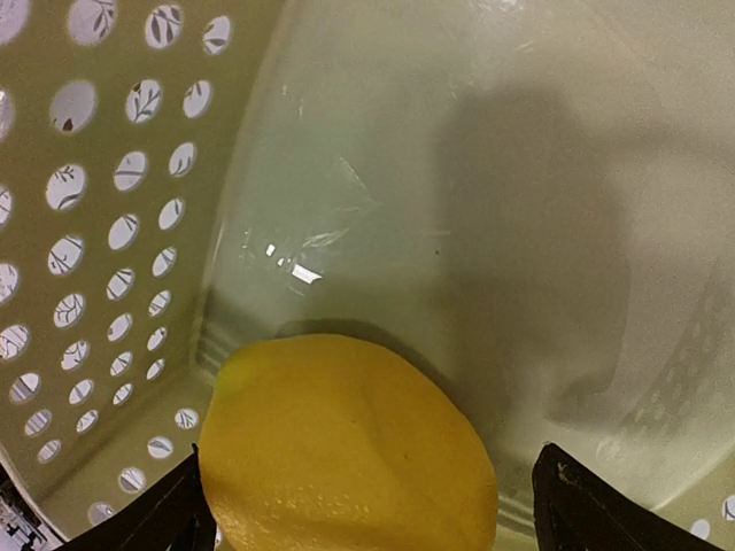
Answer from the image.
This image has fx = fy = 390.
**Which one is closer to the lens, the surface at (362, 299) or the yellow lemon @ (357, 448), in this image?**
the yellow lemon @ (357, 448)

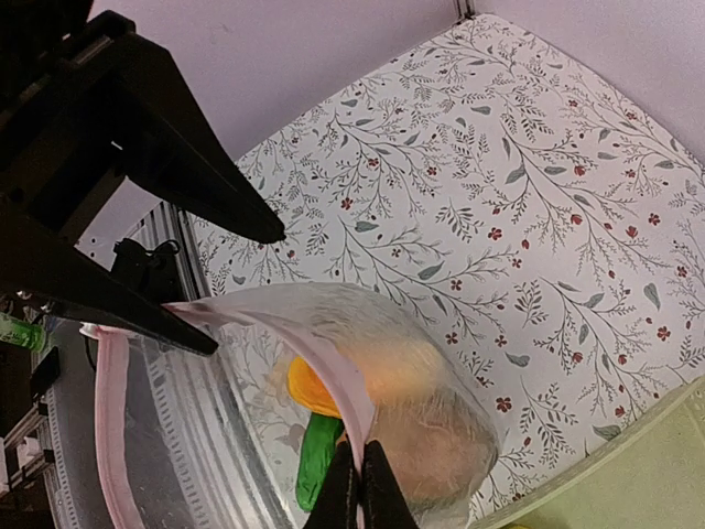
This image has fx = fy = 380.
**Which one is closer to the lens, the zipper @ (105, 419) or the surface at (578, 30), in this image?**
the zipper @ (105, 419)

